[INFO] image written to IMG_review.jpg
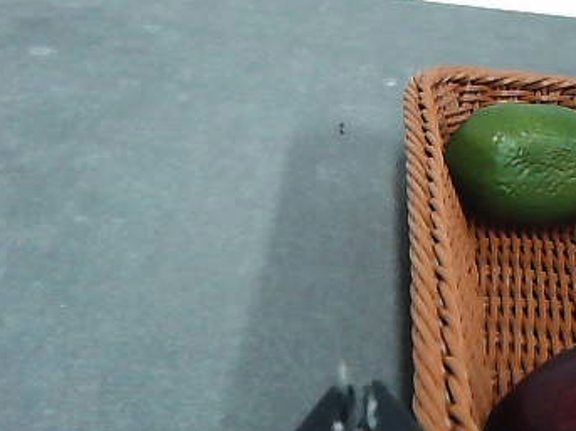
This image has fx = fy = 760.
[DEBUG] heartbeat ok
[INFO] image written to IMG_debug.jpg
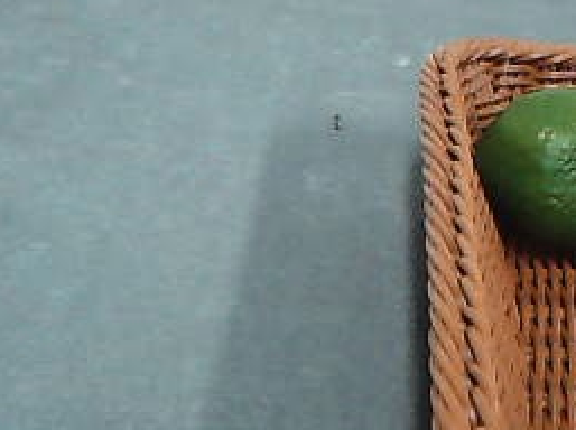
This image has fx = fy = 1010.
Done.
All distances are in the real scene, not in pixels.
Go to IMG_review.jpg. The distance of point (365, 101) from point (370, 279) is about twenty centimetres.
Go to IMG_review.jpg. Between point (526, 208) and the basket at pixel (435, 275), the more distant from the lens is point (526, 208).
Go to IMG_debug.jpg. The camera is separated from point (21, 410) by thirty centimetres.
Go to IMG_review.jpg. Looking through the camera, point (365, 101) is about fifty-one centimetres away.
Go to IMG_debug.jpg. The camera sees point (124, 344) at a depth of thirty-three centimetres.
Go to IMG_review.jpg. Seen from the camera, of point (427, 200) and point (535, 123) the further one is point (535, 123).
